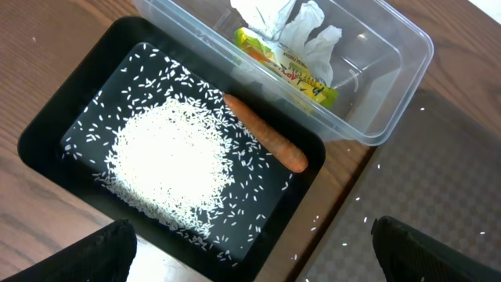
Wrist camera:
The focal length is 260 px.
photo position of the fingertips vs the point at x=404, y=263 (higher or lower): Higher
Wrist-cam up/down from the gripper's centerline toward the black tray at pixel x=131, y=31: Up
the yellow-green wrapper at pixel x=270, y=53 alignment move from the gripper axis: Right: 2 centimeters and up: 4 centimeters
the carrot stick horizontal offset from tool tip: Right: 3 centimeters
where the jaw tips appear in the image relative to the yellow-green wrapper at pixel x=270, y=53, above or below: Below
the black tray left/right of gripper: Left
